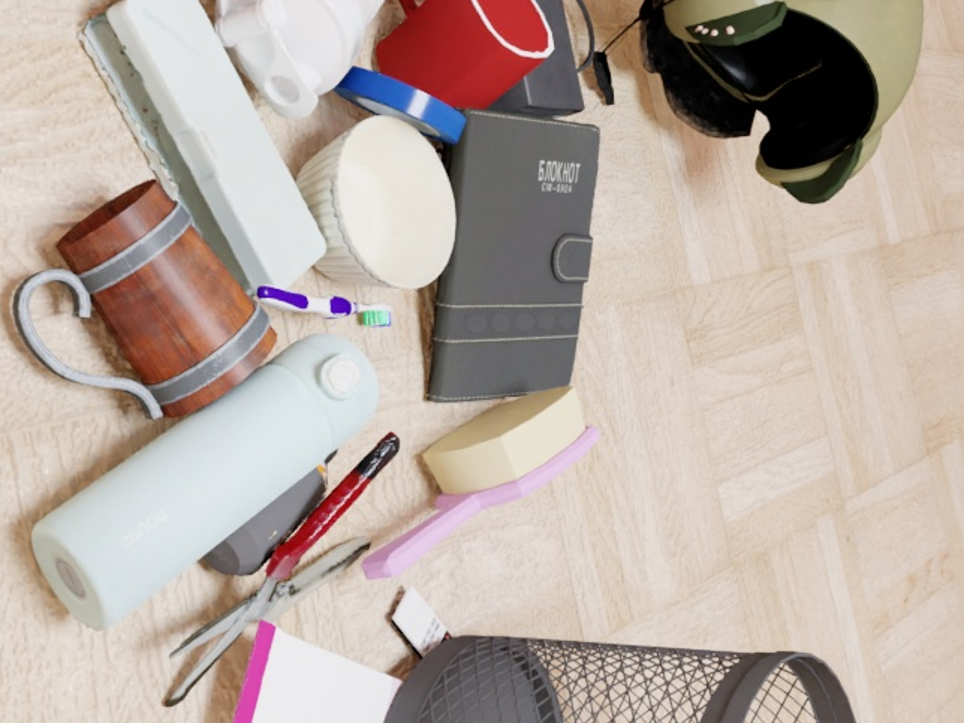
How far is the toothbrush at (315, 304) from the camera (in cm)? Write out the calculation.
Opposite edges: (254, 292), (393, 319)
Actual size across the line of sight: about 8.8 cm
Size in the image = sqrt((393 - 254)^2 + (319 - 292)^2) = 142 px
Focal length: about 1370 px
Distance from the camera = focal length * actual size / size in the image = 1370 * 8.8 / 142 = 84.9 cm
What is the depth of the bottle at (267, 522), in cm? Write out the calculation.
Opposite edges: (201, 565), (326, 465)
Actual size across the line of sight: about 9.4 cm
Size in the image = sqrt((326 - 201)^2 + (565 - 465)^2) = 160 px
Distance from the camera = focal length * actual size / size in the image = 1370 * 9.4 / 160 = 80.5 cm
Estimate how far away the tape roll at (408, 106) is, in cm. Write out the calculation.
Opposite edges: (342, 78), (463, 131)
Actual size across the line of sight: about 8.8 cm
Size in the image = sqrt((463 - 342)^2 + (131 - 78)^2) = 132 px
Distance from the camera = focal length * actual size / size in the image = 1370 * 8.8 / 132 = 91.3 cm
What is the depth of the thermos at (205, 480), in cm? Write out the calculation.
Opposite edges: (50, 589), (365, 354)
Actual size across the line of sight: about 21.4 cm
Size in the image = sqrt((365 - 50)^2 + (589 - 354)^2) = 393 px
Distance from the camera = focal length * actual size / size in the image = 1370 * 21.4 / 393 = 74.6 cm
